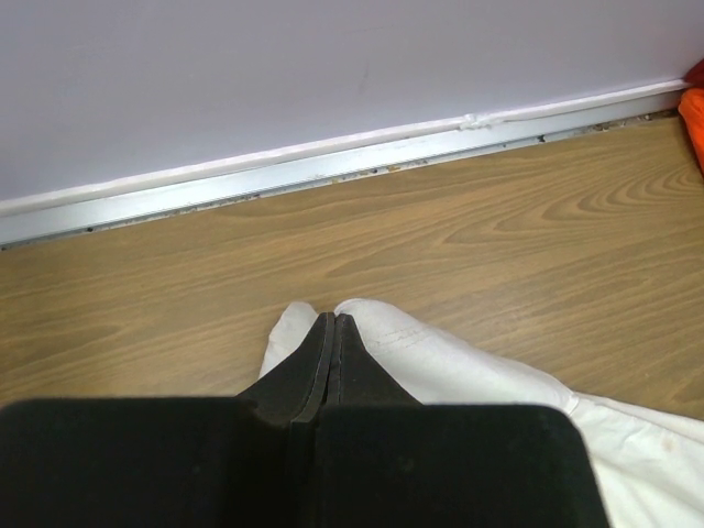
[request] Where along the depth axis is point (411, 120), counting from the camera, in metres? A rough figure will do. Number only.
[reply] 0.36
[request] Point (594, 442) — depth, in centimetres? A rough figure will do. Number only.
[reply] 32
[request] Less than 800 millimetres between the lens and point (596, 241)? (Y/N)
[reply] Y
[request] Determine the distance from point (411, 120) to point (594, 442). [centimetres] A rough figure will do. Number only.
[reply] 29
